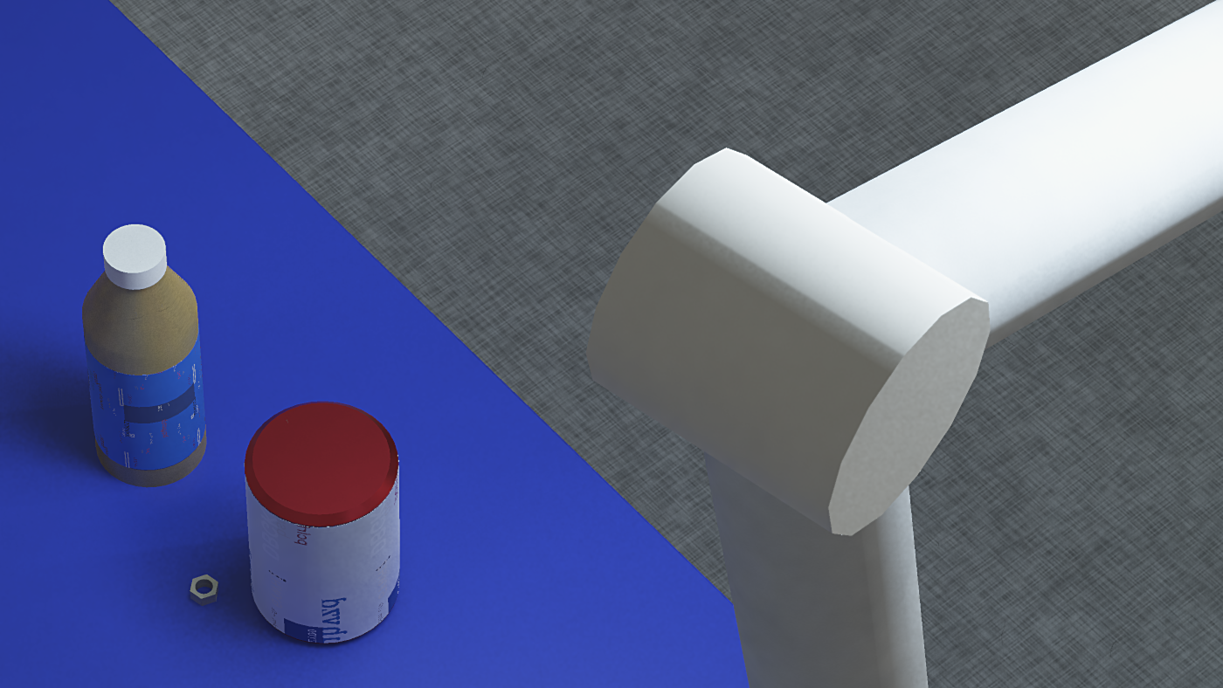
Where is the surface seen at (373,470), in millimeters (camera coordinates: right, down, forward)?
(-114, 60, 2028)

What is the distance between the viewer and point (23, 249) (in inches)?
88.27

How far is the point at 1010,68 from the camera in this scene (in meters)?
3.533

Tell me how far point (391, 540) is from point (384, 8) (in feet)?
5.045

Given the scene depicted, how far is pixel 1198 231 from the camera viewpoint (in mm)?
3434

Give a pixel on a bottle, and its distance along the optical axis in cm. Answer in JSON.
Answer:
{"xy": [144, 363], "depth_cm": 206.9}

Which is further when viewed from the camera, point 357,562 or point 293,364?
point 293,364

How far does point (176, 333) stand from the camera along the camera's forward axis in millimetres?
2067

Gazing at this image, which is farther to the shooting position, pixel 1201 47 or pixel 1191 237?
pixel 1191 237

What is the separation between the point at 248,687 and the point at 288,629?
35 millimetres

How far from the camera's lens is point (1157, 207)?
5.105 ft

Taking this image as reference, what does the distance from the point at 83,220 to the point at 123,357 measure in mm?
207

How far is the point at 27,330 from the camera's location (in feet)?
7.249

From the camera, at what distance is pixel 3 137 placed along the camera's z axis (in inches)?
90.07

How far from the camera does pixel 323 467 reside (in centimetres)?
202.8

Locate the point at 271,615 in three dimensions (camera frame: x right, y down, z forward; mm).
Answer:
(-168, 134, 2092)

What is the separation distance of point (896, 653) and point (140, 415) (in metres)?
0.584

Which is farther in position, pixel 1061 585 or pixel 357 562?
pixel 1061 585
